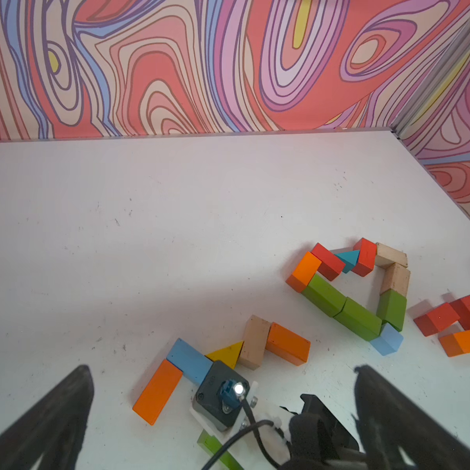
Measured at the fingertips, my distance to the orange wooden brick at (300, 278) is 363 millimetres.
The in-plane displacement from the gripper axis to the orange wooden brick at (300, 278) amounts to 133 millimetres to the right and 172 millimetres down.
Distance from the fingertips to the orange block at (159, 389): 262 millimetres.
